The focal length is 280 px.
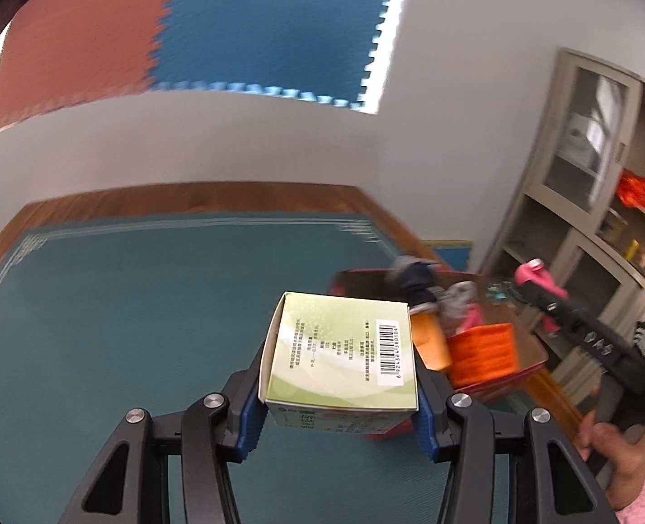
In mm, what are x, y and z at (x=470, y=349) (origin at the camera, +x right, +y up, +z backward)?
(138, -81, -225)

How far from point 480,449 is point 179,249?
0.423 meters

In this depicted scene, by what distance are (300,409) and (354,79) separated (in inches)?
30.26

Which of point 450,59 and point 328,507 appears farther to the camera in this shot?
point 450,59

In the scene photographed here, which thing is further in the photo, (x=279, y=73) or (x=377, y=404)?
(x=279, y=73)

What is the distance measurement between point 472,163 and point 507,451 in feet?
3.620

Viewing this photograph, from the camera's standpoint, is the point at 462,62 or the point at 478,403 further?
the point at 462,62

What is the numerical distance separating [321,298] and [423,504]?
21.2 cm

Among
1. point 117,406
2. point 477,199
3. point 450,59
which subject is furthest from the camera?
point 477,199

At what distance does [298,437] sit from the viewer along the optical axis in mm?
200

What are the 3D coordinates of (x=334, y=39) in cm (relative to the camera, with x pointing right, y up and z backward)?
(2.0, 56.9, -54.4)

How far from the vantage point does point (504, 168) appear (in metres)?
0.998

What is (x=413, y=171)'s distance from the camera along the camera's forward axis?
85.2cm

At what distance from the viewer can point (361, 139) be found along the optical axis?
72.8 centimetres

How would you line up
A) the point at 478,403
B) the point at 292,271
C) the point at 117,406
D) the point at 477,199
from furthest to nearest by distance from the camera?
the point at 477,199
the point at 292,271
the point at 117,406
the point at 478,403

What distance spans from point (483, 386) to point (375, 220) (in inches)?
17.75

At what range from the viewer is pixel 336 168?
0.756 meters

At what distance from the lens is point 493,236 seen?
1258 mm

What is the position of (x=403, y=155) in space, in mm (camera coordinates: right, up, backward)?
(249, 337, -802)

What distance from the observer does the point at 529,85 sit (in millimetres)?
767

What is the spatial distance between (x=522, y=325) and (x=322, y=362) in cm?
33.4

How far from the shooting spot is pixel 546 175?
970mm

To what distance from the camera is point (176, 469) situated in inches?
5.86
